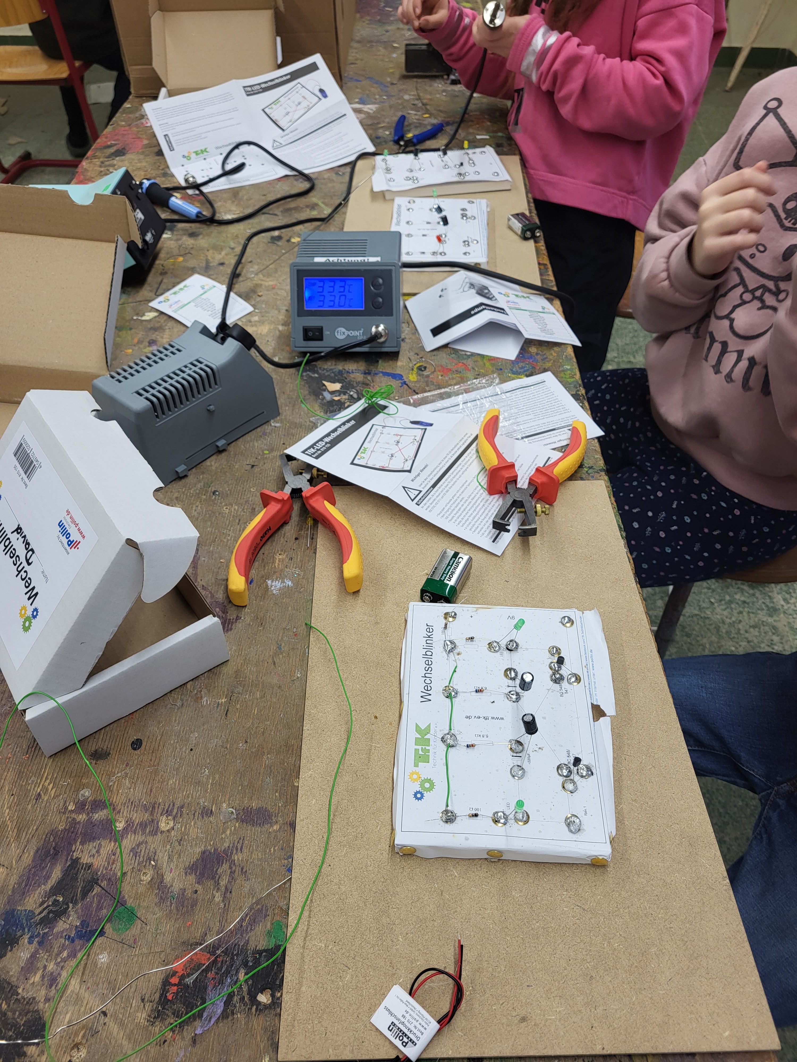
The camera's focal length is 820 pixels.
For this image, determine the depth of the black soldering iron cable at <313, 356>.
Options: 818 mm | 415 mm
818 mm
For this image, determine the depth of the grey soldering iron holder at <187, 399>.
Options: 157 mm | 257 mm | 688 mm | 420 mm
688 mm
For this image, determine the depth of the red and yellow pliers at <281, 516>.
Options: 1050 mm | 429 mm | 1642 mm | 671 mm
671 mm
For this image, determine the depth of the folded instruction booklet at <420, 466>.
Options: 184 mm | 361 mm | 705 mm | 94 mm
705 mm
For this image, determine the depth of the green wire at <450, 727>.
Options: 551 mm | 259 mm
551 mm
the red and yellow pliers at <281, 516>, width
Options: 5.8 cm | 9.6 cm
9.6 cm
